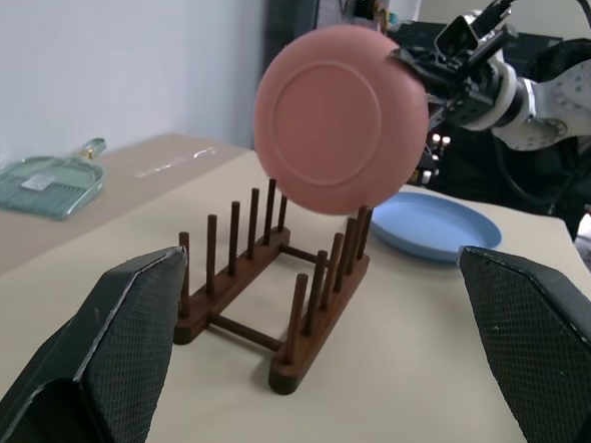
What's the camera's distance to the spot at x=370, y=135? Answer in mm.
371 millimetres

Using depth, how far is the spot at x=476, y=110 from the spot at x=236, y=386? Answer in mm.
337 millimetres

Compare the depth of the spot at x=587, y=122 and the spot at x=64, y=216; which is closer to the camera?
The spot at x=587, y=122

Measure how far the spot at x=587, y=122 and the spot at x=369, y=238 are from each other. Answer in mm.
265 millimetres

